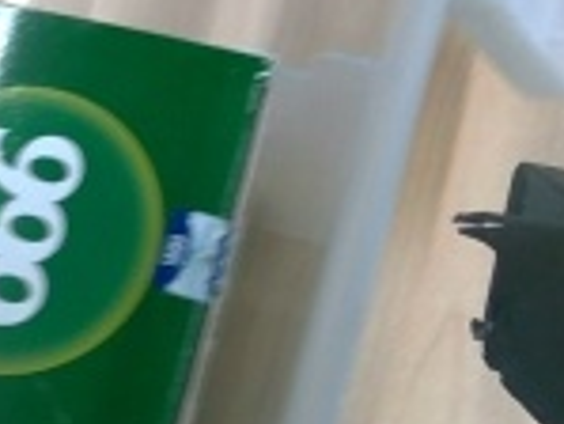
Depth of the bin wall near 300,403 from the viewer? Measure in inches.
Approximately 8.5 in
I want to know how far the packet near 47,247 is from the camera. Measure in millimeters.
Approximately 143 mm
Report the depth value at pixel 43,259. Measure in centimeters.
Approximately 14.2 cm
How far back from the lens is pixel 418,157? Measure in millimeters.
Approximately 237 mm
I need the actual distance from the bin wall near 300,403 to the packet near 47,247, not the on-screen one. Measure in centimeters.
Approximately 9.6 cm
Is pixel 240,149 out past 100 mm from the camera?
Yes
